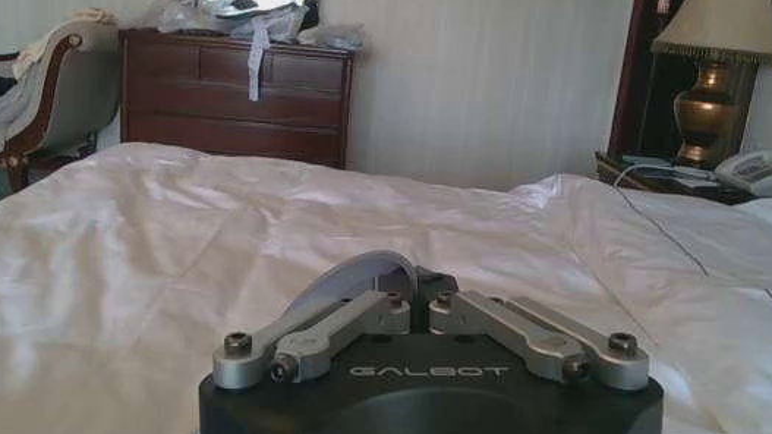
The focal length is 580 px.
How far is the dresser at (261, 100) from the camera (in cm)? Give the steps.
Real size ≈ 114.9 cm
Opposite edges: (123, 85), (349, 110)
Size in the image = sqrt((349 - 123)^2 + (110 - 85)^2) = 227 px
Depth = focal length * real size / size in the image = 580 * 114.9 / 227 = 293.6 cm
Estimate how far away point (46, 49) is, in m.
2.60
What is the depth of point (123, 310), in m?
0.68
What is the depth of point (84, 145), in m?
3.37
